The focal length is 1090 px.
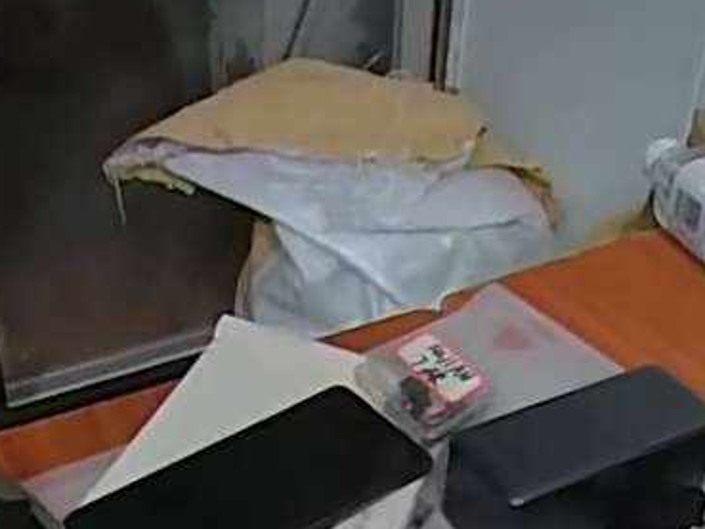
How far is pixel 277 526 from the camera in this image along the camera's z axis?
0.507m

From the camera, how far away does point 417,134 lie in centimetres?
117.4

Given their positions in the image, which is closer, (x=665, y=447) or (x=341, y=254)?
(x=665, y=447)

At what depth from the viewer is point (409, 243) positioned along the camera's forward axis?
118.4 cm

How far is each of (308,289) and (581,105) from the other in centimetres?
53.3

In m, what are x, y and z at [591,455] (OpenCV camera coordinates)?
(0.109, 0.087, 0.495)

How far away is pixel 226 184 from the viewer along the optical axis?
1.209 meters

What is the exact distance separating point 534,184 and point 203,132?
0.372 m

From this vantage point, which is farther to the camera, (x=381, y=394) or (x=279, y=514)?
(x=381, y=394)

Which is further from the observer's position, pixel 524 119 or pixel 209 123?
pixel 524 119

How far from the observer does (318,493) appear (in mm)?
514

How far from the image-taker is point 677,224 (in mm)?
710

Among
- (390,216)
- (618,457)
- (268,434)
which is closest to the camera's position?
(618,457)

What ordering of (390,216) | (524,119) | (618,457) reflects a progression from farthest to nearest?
(524,119) > (390,216) > (618,457)

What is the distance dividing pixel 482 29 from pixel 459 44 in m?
0.034

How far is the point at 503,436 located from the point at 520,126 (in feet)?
3.512

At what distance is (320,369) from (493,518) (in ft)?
0.449

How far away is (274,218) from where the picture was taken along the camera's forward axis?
3.942 feet

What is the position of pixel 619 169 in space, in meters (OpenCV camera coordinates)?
(0.387, -0.138, 1.584)

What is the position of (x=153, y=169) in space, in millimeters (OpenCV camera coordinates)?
(-220, -106, 1210)

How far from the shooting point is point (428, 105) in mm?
1174

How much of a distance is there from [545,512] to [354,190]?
69.7 cm

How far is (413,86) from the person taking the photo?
1192 mm
